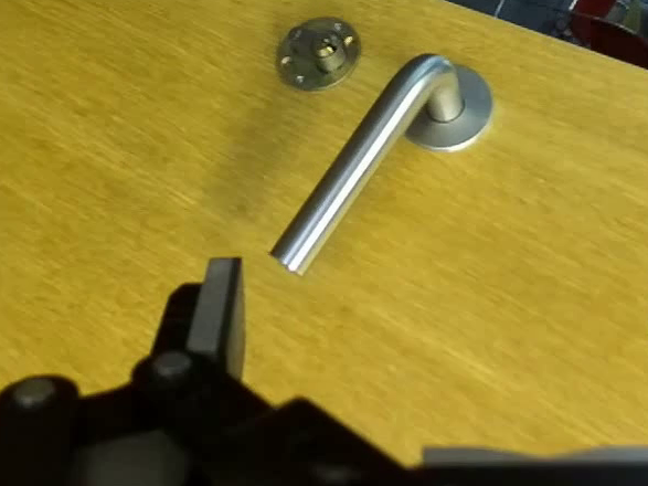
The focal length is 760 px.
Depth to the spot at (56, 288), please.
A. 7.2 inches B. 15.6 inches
B. 15.6 inches
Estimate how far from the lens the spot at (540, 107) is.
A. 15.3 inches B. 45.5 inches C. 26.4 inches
A. 15.3 inches
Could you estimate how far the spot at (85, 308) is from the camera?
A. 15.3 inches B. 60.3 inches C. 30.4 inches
A. 15.3 inches
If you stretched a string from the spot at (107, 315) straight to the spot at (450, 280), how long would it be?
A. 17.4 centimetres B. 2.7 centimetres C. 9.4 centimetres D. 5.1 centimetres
A. 17.4 centimetres
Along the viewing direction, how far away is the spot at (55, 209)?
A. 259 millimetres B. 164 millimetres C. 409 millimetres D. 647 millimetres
C. 409 millimetres
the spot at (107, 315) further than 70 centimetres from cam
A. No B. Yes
A. No
